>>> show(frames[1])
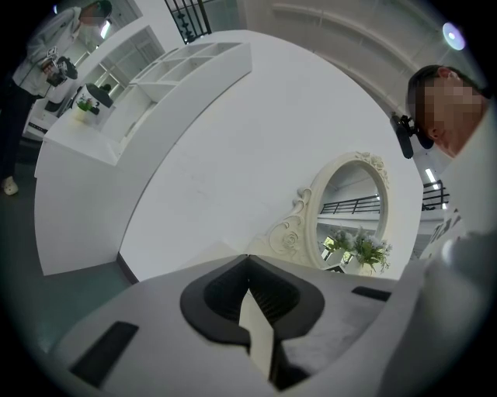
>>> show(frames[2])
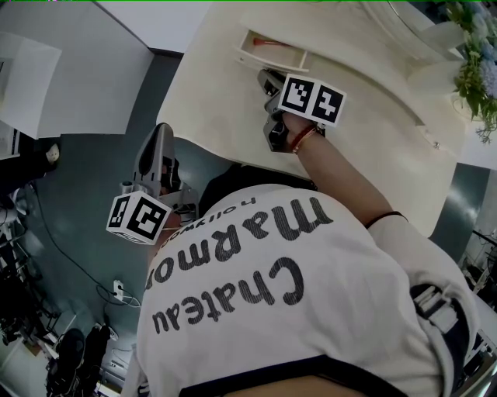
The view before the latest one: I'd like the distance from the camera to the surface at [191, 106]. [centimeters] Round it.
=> around 56 centimeters
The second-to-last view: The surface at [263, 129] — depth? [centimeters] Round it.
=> around 59 centimeters
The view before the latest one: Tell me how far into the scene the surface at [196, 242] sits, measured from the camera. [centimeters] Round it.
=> around 55 centimeters
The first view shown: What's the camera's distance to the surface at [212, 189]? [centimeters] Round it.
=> around 57 centimeters
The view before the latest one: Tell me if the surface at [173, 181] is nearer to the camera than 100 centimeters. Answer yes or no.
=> yes
